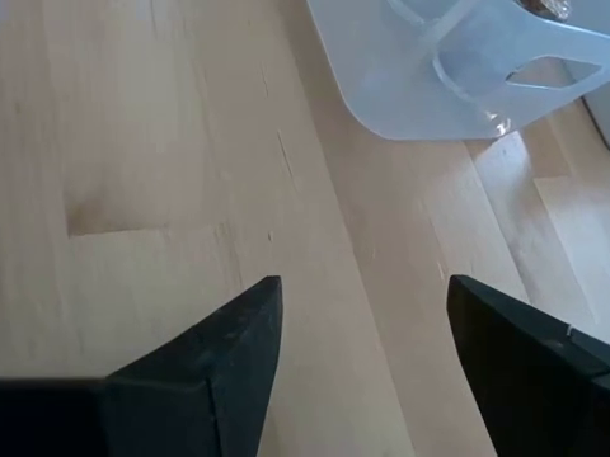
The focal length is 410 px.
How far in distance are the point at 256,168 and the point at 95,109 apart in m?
0.058

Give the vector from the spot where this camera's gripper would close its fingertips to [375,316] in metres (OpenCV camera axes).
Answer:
(0.010, 0.015, 0.049)

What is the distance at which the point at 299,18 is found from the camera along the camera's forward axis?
0.212 m

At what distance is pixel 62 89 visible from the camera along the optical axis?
0.142 meters

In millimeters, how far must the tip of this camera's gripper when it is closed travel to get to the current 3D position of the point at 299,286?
45

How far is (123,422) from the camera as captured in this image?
1.42 inches

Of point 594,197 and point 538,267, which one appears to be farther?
point 594,197

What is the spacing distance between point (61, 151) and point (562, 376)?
0.477 ft

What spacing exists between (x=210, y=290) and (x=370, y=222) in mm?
75

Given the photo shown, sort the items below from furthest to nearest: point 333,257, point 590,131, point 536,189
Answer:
point 590,131 → point 536,189 → point 333,257

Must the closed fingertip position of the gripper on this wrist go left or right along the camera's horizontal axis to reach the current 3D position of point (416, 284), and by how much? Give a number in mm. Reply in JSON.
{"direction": "right", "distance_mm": 30}

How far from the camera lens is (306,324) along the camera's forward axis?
144 millimetres

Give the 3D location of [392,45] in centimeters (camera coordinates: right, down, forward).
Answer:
(5.0, -10.6, 23.5)

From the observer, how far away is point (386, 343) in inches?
6.08

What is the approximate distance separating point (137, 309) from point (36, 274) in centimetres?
2.8

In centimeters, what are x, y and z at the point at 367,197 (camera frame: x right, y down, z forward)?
(2.8, -1.4, 18.1)

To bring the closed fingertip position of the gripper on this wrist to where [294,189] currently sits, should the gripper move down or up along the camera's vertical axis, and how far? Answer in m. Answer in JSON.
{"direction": "up", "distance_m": 0.034}

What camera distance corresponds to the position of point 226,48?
182 millimetres

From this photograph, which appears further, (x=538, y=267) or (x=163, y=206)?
(x=538, y=267)

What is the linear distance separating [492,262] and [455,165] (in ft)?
0.180

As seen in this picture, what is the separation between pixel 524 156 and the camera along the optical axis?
25.2cm

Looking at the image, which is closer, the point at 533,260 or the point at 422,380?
the point at 422,380

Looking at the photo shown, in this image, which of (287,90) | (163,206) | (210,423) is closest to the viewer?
(210,423)

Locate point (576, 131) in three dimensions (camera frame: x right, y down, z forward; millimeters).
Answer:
(207, -74, 300)

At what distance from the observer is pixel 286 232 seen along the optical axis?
15.6 cm

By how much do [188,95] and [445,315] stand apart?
0.452 ft

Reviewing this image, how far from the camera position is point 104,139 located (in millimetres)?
141
